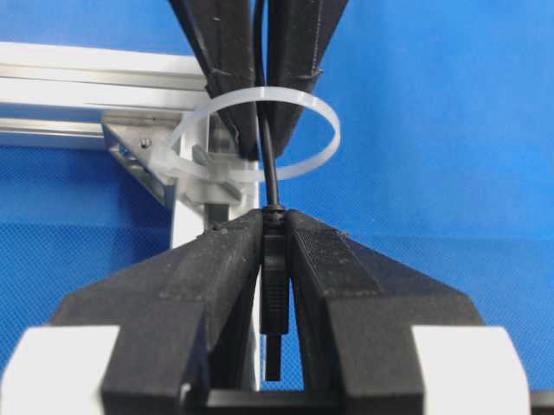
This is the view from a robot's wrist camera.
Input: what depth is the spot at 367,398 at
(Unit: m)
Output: 0.060 meters
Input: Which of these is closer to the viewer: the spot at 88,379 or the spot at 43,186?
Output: The spot at 88,379
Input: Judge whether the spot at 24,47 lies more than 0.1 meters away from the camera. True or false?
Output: True
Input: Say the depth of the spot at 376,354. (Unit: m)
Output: 0.065 meters
